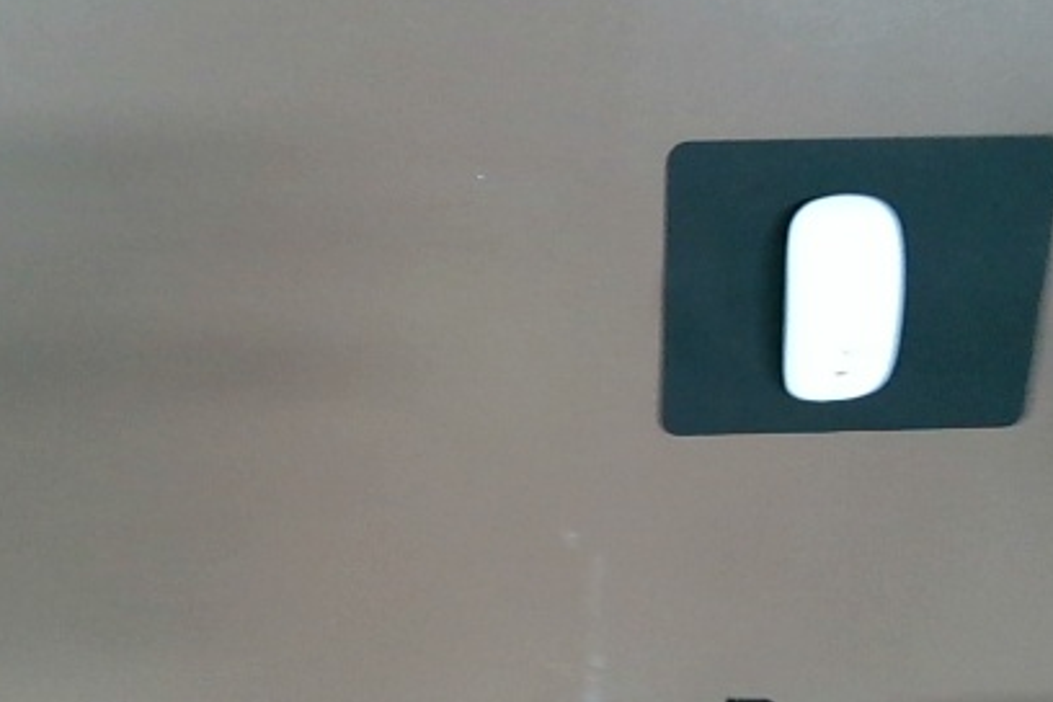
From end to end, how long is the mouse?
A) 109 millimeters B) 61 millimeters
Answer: A
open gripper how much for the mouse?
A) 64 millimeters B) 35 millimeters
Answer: A
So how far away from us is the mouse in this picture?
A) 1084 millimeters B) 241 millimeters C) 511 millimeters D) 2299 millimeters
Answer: C
